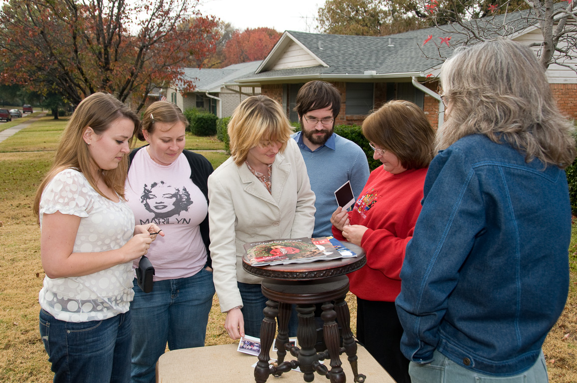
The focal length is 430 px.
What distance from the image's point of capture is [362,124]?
7.34 ft

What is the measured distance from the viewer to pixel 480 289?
4.33ft

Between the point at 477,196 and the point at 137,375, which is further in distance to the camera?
the point at 137,375

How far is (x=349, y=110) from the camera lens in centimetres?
1448

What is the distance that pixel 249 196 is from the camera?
2188 millimetres

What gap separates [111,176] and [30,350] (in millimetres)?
2578

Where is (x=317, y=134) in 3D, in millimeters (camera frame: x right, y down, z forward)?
(204, -406, 3041)

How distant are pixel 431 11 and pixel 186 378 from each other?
15.8 feet

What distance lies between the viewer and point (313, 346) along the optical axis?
181 cm

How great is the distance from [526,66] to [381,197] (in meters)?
1.00

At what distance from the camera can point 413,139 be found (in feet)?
6.80

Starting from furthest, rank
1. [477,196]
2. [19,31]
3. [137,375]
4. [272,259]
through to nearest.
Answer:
[19,31], [137,375], [272,259], [477,196]

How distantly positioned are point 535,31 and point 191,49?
882 centimetres

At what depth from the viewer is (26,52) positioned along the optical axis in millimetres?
8555

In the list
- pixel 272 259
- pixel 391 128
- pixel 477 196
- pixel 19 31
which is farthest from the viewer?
pixel 19 31

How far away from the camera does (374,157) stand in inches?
83.8

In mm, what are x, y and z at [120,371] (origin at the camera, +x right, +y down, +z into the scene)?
(-855, 916, 2182)

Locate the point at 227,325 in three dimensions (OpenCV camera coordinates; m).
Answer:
(-0.29, 0.63, 2.00)

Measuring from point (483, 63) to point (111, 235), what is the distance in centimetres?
169

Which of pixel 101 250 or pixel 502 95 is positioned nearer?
pixel 502 95

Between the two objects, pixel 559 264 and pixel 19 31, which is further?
pixel 19 31

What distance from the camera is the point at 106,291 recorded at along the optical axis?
2.00 metres

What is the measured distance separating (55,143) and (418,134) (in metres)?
22.6
